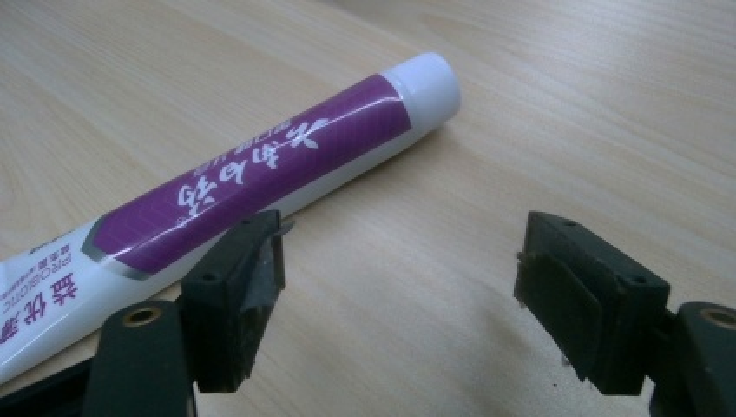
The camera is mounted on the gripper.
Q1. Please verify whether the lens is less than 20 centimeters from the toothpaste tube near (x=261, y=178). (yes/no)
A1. yes

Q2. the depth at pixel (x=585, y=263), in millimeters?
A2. I'd say 73 millimeters.

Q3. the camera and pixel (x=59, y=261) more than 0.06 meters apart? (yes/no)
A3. yes

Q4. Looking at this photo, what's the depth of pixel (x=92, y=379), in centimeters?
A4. Roughly 5.0 centimeters.

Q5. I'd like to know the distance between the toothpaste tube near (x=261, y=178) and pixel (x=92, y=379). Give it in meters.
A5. ~0.084 meters

